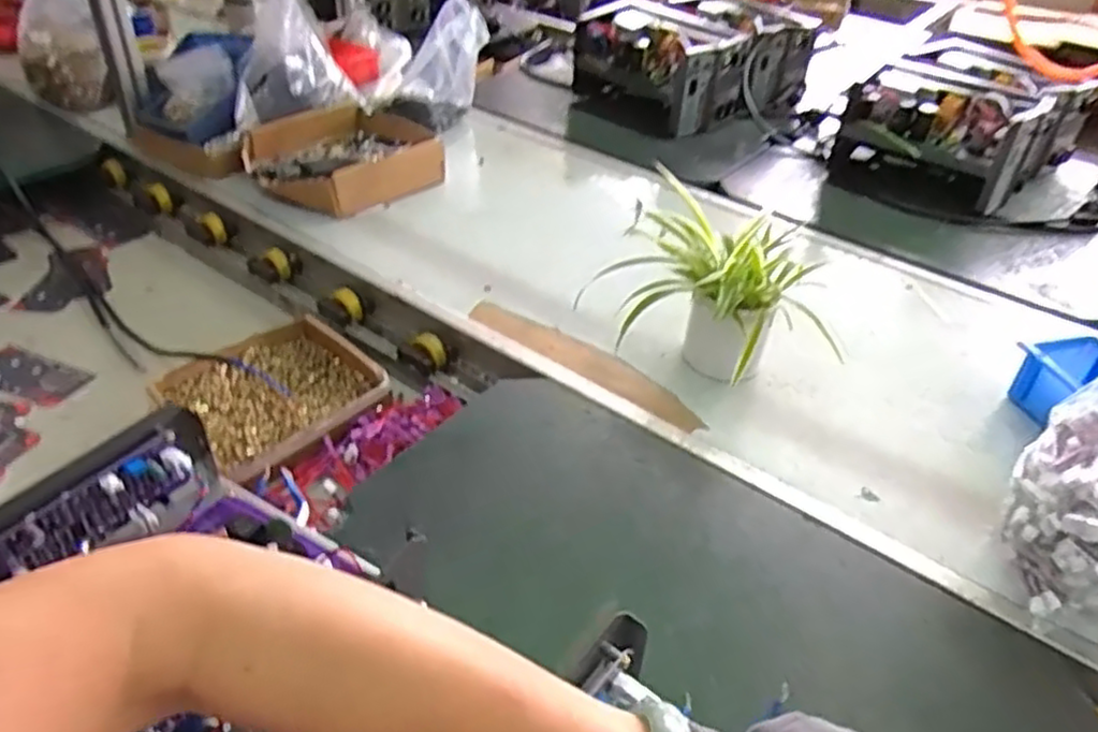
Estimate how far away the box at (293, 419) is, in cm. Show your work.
Edge pixels: (217, 466), (380, 366)
Real size ~ 22.2 cm
Size in pixels = sqrt((380 - 217)**2 + (466 - 366)**2) = 191 px
Focal length ~ 760 px
Depth = focal length * real size / size in pixels = 760 * 22.2 / 191 = 88.3 cm
